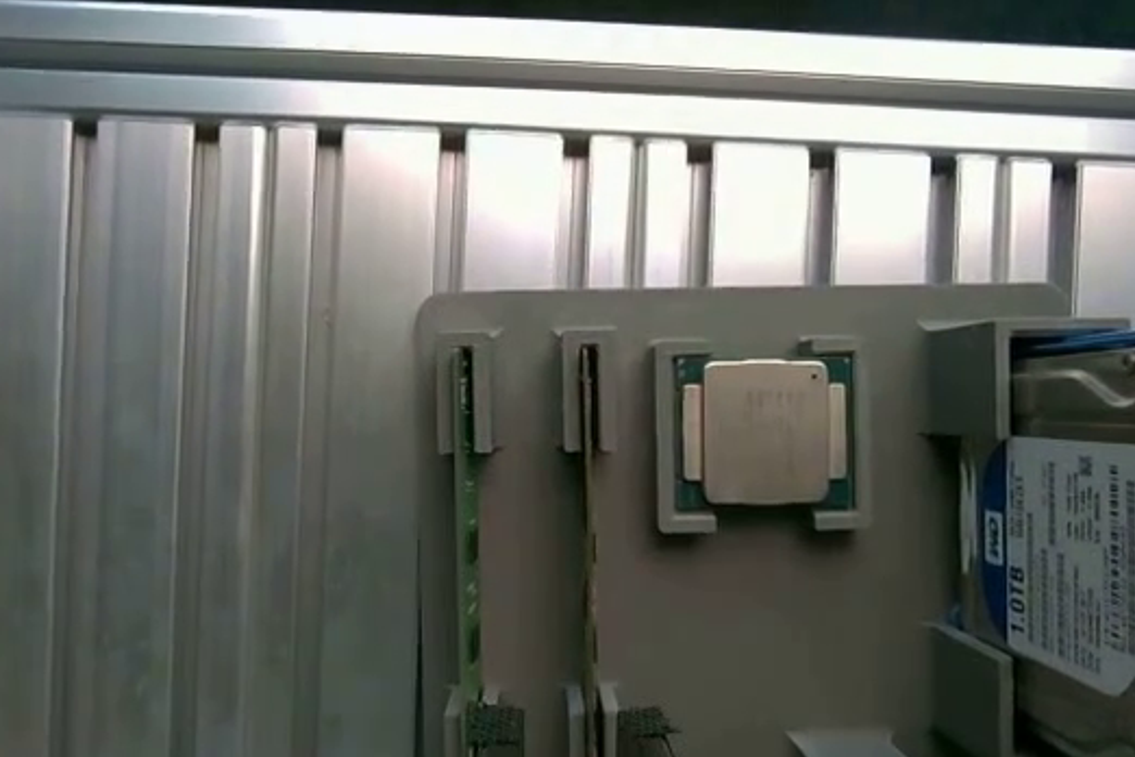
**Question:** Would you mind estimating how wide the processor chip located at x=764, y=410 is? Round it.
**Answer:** I'd put it at 4 centimeters.

